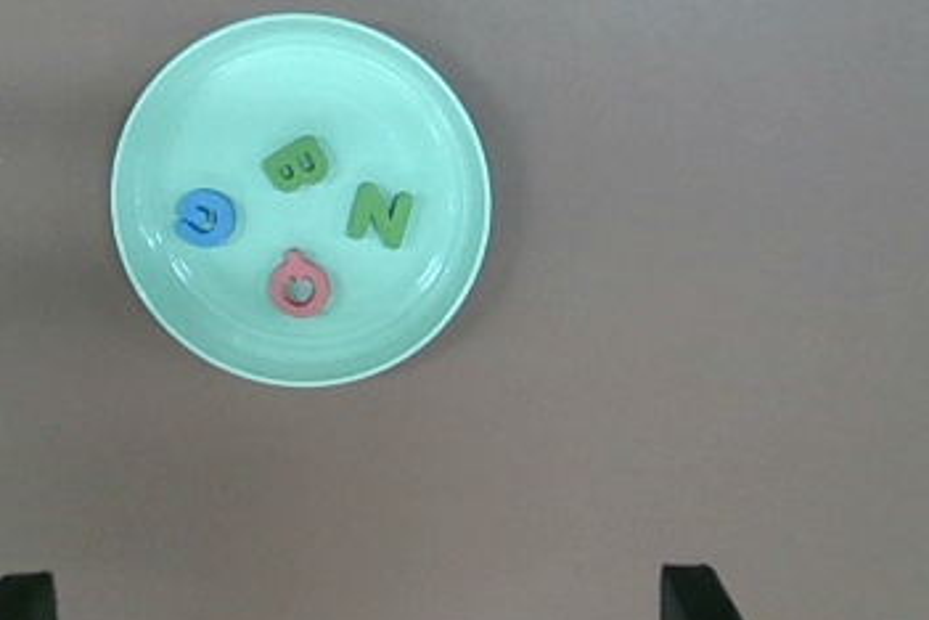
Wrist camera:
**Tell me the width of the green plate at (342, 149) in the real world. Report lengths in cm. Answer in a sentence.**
The estimated width of the green plate at (342, 149) is 19.7 centimeters.

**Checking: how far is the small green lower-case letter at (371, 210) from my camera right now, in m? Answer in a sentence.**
Looking through the camera, the small green lower-case letter at (371, 210) is about 0.554 meters away.

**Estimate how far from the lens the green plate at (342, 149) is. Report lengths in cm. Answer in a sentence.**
The green plate at (342, 149) is at a depth of 55.1 centimeters.

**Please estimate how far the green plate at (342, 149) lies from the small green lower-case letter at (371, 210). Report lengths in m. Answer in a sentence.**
The distance from the green plate at (342, 149) to the small green lower-case letter at (371, 210) is 0.036 meters.

